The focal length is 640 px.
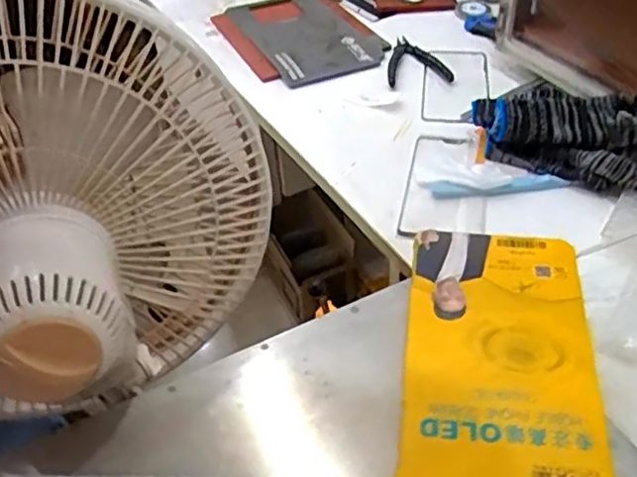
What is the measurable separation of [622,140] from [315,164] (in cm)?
28.5

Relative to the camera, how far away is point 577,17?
0.431ft

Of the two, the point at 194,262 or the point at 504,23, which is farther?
the point at 504,23

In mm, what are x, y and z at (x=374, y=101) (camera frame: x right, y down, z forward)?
(62, -150, 698)

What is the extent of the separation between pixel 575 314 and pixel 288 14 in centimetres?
60.8

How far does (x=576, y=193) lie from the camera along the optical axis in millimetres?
562

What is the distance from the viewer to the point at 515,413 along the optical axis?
329 mm

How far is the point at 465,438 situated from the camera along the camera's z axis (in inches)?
12.69

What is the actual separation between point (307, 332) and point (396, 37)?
51.3 cm

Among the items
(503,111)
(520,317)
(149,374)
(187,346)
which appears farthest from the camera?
(503,111)

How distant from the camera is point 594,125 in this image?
575 mm

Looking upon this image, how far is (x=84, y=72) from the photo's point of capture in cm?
39.1

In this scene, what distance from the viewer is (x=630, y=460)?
33.1 centimetres

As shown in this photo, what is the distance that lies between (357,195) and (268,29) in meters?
0.329

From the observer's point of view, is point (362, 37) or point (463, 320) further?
point (362, 37)

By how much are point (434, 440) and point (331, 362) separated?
0.086 m

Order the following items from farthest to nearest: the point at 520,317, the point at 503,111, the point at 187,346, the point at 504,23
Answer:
the point at 504,23, the point at 503,111, the point at 187,346, the point at 520,317

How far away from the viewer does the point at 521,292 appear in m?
0.392

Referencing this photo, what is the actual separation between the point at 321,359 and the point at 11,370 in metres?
0.167

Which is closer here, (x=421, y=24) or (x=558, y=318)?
(x=558, y=318)

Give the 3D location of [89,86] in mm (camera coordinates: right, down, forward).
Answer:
(-139, -93, 398)

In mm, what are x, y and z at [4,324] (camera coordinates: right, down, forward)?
(-158, 43, 332)

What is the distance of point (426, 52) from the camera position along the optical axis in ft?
2.509
